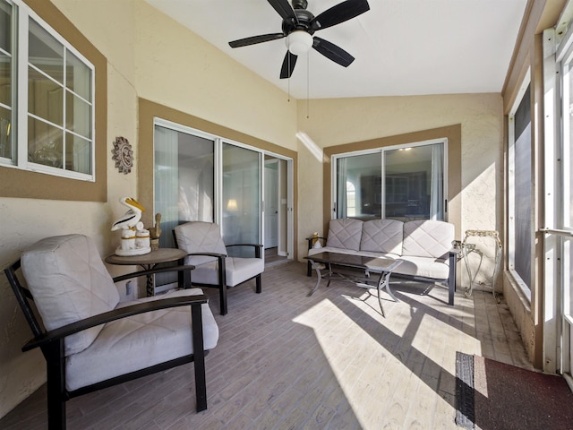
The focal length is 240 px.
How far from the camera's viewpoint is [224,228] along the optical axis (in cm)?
383

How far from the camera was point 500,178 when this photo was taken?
320cm

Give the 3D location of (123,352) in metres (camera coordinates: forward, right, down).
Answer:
(1.19, -0.83, 0.69)

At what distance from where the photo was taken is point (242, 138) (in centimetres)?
394

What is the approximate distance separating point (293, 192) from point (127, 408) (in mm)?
4233

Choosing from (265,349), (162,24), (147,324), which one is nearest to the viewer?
(147,324)

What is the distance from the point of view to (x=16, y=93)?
1368mm

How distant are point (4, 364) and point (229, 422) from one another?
4.25 ft

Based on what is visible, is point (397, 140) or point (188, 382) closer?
point (188, 382)

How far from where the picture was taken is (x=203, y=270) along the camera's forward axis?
107 inches

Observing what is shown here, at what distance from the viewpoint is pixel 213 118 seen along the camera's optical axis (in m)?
3.49

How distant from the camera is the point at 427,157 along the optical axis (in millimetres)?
3846

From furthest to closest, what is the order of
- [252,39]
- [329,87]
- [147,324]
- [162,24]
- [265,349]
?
[329,87], [162,24], [252,39], [265,349], [147,324]

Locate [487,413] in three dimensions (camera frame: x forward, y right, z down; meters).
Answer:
(1.33, 1.13, 1.11)

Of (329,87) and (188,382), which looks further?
(329,87)

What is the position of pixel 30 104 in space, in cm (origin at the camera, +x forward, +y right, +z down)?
(147, -159, -69)

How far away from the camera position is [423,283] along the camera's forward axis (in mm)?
3629

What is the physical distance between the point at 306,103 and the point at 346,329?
14.6ft

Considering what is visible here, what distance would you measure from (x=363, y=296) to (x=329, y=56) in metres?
2.89

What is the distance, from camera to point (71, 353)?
1122 millimetres

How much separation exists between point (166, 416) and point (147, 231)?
1.51 m

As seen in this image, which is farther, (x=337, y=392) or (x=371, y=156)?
(x=371, y=156)

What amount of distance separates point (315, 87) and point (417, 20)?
218 cm
